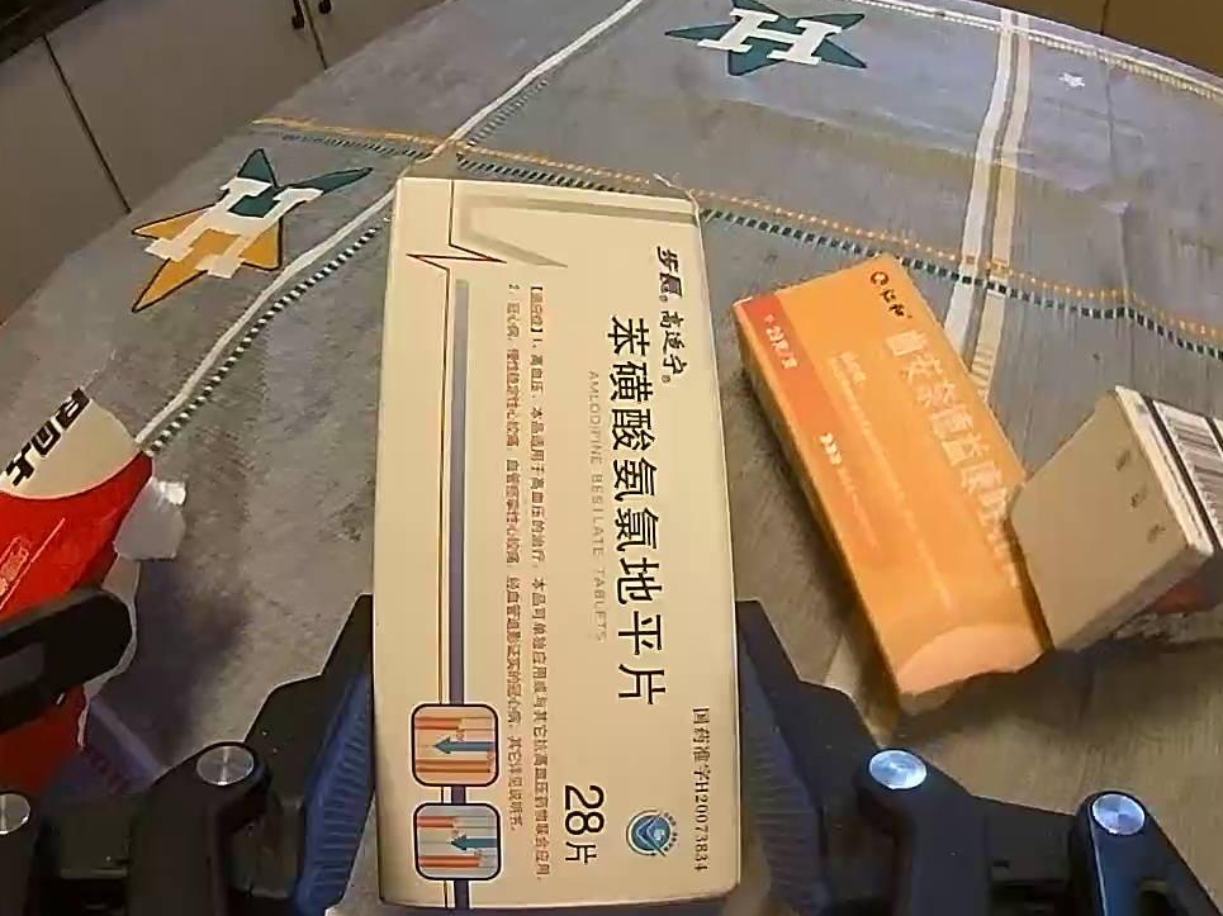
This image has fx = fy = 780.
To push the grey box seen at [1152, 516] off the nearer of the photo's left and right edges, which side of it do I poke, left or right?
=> Left.
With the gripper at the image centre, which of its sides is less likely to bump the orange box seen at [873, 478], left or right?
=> Left.
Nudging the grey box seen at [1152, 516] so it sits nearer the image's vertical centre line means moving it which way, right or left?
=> Left.
